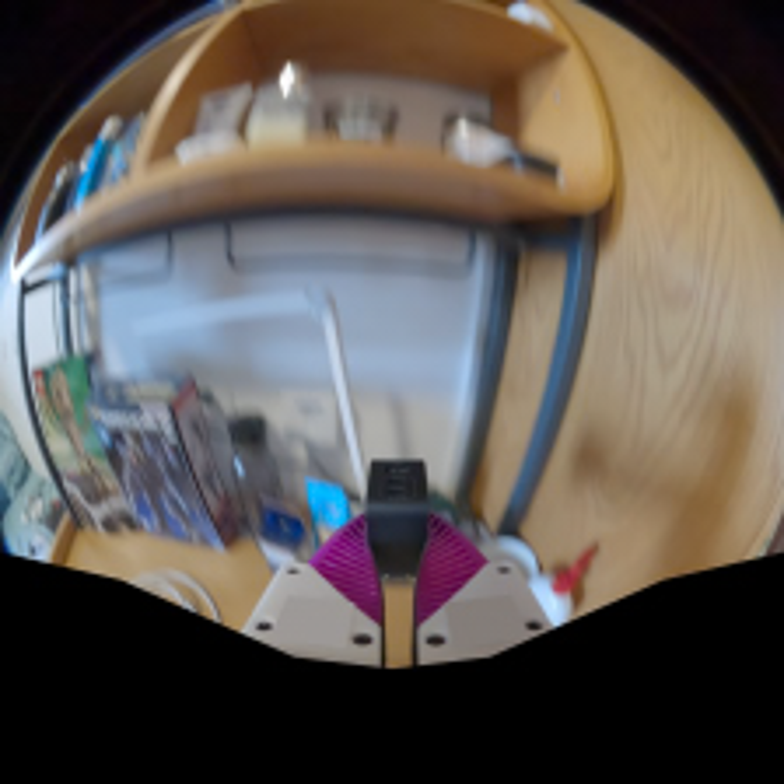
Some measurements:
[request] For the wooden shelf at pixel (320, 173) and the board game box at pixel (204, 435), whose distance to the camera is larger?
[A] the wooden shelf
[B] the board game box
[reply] B
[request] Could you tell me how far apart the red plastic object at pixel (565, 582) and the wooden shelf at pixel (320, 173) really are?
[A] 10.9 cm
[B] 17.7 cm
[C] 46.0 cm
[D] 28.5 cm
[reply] C
